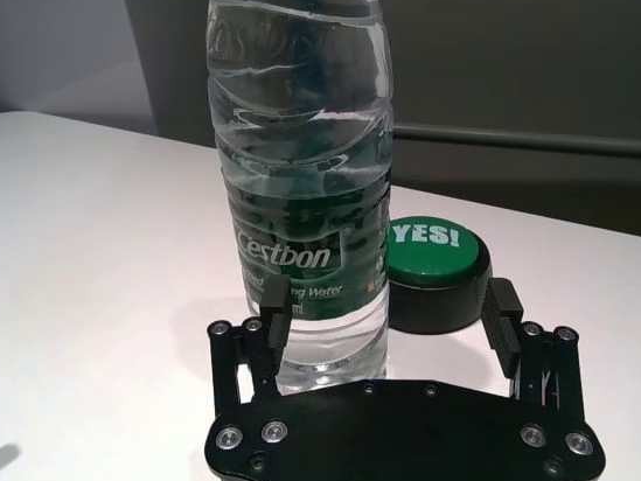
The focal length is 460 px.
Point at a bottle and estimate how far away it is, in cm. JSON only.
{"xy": [302, 158], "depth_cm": 14.5}
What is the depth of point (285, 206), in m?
0.152
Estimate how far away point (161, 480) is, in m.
0.195
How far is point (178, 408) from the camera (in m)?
0.226
